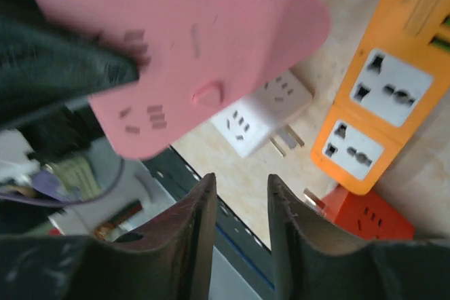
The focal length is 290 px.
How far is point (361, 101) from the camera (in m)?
0.17
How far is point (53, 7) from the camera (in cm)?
9.7
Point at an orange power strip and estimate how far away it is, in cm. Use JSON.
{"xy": [441, 11], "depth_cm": 12.6}
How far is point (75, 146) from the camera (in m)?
0.43
